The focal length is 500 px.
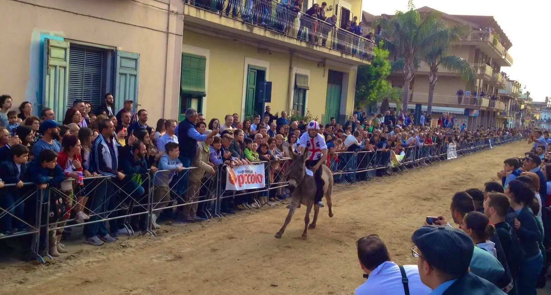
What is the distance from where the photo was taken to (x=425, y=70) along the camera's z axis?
5450 cm

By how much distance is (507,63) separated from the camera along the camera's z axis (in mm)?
70938

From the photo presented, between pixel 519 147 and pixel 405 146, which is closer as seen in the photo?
pixel 405 146

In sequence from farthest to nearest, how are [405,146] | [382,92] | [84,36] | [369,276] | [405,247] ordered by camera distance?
[382,92]
[405,146]
[84,36]
[405,247]
[369,276]

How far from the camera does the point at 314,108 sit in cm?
2450

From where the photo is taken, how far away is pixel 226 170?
1101cm

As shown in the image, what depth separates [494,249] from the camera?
4285mm

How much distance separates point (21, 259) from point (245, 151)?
573cm

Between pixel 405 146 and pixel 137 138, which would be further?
pixel 405 146

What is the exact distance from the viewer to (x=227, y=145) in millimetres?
11203

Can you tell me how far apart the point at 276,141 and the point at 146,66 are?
14.3ft

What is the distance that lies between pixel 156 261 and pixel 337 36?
17.4 metres

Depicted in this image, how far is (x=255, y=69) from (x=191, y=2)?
5.30 metres

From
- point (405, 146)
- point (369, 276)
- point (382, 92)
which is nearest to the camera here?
point (369, 276)

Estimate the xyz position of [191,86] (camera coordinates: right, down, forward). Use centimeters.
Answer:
(-278, -203, 1639)

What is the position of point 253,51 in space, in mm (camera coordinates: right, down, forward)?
(-870, -3737, 19422)

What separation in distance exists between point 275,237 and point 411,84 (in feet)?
163

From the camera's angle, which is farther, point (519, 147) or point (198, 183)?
point (519, 147)

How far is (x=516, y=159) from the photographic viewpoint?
344 inches

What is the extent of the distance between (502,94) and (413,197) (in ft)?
219

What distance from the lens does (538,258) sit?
5.71 m

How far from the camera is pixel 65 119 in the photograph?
31.0 ft

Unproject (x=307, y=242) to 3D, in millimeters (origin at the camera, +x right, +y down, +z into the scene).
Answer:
(612, 1819, 9523)
